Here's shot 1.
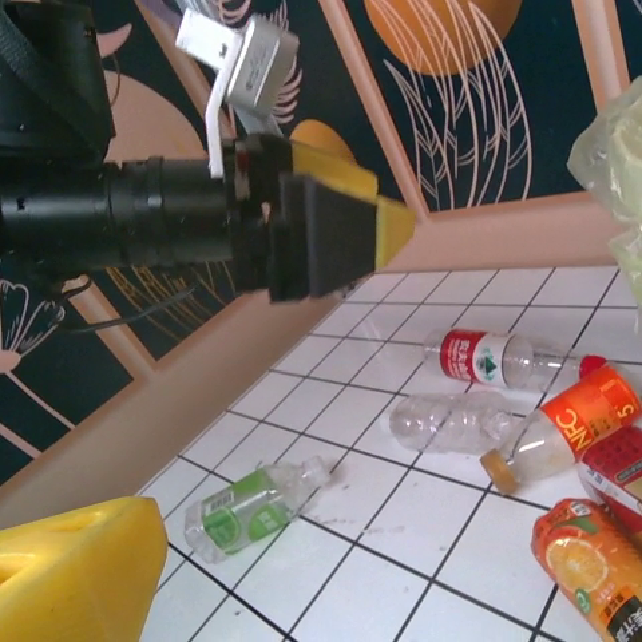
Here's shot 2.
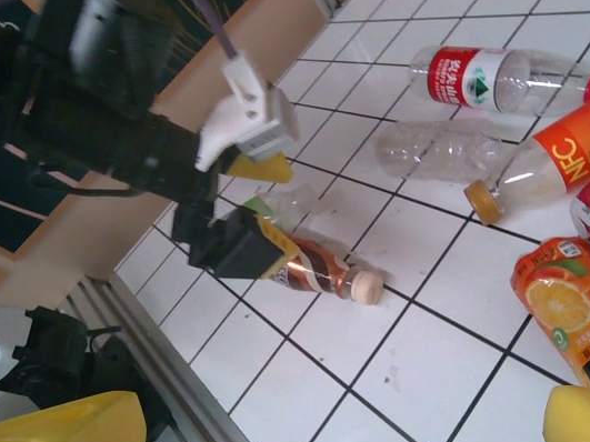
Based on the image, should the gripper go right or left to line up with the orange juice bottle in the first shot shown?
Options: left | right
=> right
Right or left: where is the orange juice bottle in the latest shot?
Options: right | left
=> right
